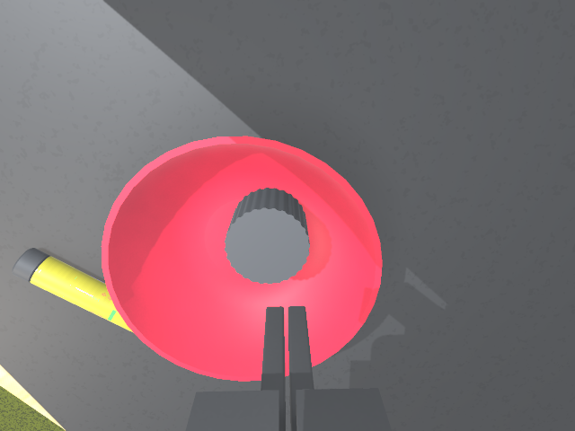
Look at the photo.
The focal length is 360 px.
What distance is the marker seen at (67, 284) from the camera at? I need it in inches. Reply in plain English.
About 7.9 inches.
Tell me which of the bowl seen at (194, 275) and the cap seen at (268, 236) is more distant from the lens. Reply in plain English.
The farther one is the bowl.
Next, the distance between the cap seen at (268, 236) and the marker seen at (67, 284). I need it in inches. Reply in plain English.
About 4.8 inches apart.
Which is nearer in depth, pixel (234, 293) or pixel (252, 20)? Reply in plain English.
Pixel (252, 20) is nearer the lens.
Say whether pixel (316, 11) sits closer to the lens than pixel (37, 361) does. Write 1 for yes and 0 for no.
1
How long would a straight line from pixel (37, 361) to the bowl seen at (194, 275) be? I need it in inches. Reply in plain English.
My estimate is 5.2 inches.
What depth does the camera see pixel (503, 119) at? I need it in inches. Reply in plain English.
It's 7.3 inches away.
